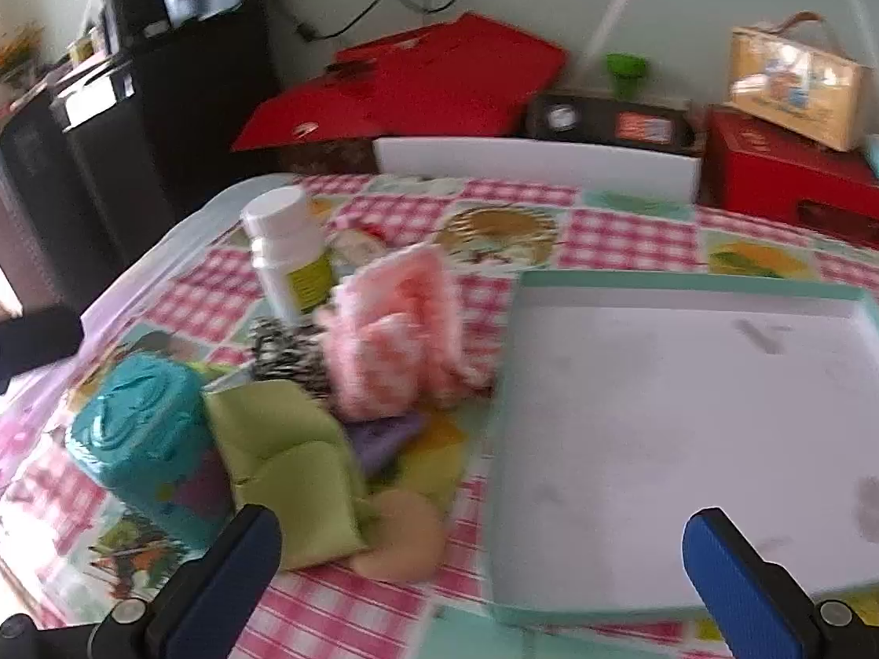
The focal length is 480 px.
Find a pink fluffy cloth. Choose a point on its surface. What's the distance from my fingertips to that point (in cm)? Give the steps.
Where the fingertips would meet: at (481, 499), depth ≈ 12.9 cm
Pink fluffy cloth: at (392, 339), depth ≈ 22.9 cm
Ahead = object depth − fingertip depth = 22.9 − 12.9 = 10.0 cm
Right of the fingertips ≈ -4.2 cm
Down from the fingertips ≈ -5.0 cm
Straight-line distance = √(ahead² + right² + down²) = √(10.0² + (-4.2)² + (-5.0)²) = 11.9 cm
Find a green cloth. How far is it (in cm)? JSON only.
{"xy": [287, 456], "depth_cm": 21.5}
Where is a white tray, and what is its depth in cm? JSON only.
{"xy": [650, 400], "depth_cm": 28.1}
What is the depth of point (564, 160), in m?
0.519
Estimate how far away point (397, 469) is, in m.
0.267
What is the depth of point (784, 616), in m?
0.062
